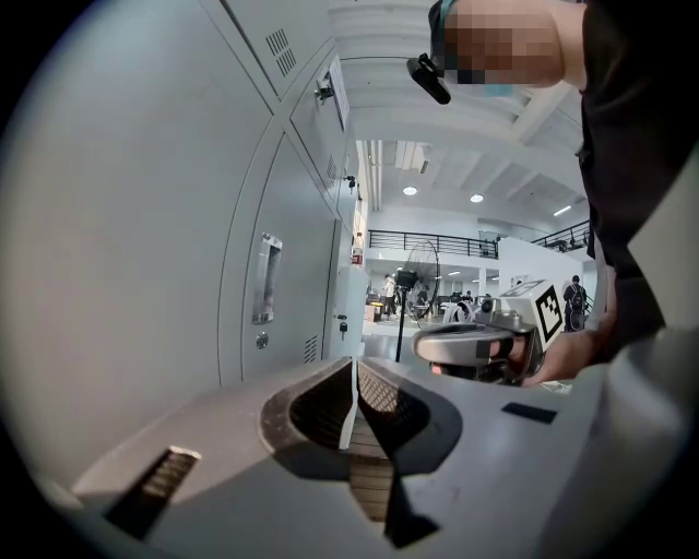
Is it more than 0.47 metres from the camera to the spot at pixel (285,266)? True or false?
false

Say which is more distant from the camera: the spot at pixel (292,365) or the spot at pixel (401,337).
the spot at pixel (401,337)

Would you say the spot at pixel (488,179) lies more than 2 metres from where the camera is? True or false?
true

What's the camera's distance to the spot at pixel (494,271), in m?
about 5.68 metres

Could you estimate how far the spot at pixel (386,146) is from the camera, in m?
about 3.79 metres

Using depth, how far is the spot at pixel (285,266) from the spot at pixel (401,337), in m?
about 1.56 metres

